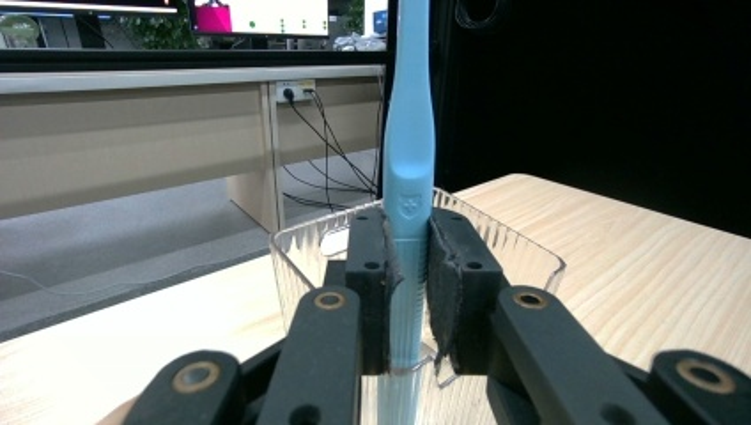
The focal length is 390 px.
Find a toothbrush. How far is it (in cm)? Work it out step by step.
Location: (410, 130)
Opposite edges: (384, 211), (428, 213)
Size in the image = √((428 - 384)² + (213 - 211)²) = 44 px
Physical size ≈ 1.1 cm
Depth = focal length × physical size / size in the image = 390 × 1.1 / 44 = 9.8 cm
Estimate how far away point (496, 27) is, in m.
1.099
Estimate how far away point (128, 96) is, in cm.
116.4
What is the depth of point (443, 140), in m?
1.347
